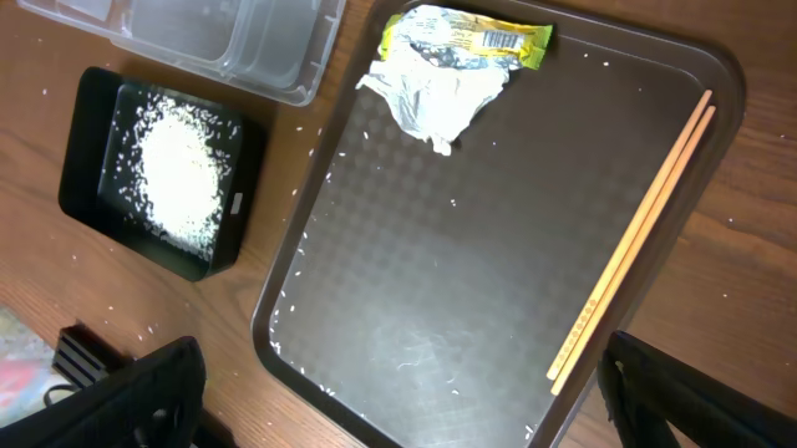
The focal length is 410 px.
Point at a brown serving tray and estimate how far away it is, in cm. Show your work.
Position in the image: (427, 291)
Endpoints: (315, 158), (646, 287)
Span in the image = √((646 − 315)² + (287 − 158)²) = 355 px
Real span ≈ 30.7 cm
Depth = focal length × real span ÷ span in the image = 410 × 30.7 ÷ 355 = 35.5 cm
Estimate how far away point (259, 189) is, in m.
0.44
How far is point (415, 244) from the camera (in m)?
0.37
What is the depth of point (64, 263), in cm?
57.0
